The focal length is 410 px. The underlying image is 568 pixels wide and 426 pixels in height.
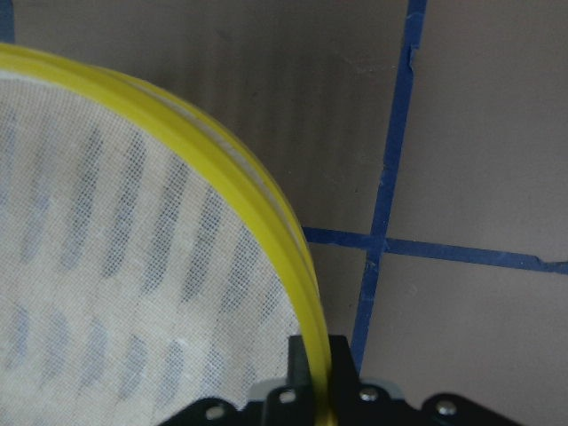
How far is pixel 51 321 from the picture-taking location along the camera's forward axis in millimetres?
166

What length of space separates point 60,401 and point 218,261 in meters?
0.095

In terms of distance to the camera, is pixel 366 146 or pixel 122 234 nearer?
pixel 122 234

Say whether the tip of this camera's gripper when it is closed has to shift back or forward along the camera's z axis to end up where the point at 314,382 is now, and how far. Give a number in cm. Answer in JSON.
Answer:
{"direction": "back", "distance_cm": 3.0}

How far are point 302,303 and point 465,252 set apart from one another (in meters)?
0.177

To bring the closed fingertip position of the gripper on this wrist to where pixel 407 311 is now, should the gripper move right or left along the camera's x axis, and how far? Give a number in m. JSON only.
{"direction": "right", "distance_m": 0.070}

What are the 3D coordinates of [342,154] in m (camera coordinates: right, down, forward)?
(0.034, -0.035, 0.251)

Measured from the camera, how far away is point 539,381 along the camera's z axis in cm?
28.3

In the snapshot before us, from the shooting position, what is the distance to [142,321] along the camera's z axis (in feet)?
0.537

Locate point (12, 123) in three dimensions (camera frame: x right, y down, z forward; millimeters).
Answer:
(-95, -31, 142)

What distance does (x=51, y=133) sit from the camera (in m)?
0.144

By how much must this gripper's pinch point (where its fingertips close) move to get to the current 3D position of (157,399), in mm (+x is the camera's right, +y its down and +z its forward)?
(-65, 20, 11)

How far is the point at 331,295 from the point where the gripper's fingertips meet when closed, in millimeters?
116

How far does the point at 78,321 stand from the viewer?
0.543ft

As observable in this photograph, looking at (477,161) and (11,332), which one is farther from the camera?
(477,161)

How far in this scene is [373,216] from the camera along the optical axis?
260 mm

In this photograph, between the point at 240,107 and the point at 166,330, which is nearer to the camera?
the point at 166,330

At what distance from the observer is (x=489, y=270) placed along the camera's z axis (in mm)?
265

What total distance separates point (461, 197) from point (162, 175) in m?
0.186

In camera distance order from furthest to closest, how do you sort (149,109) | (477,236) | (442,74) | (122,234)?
1. (477,236)
2. (442,74)
3. (122,234)
4. (149,109)

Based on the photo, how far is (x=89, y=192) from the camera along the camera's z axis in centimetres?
15.2

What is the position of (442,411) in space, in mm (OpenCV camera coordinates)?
(39, 50, 104)

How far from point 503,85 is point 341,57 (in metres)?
0.095

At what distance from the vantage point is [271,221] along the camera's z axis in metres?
0.121

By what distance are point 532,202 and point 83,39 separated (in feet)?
0.944

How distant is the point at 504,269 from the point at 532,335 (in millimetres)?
53

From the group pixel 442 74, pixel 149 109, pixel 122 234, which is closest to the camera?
pixel 149 109
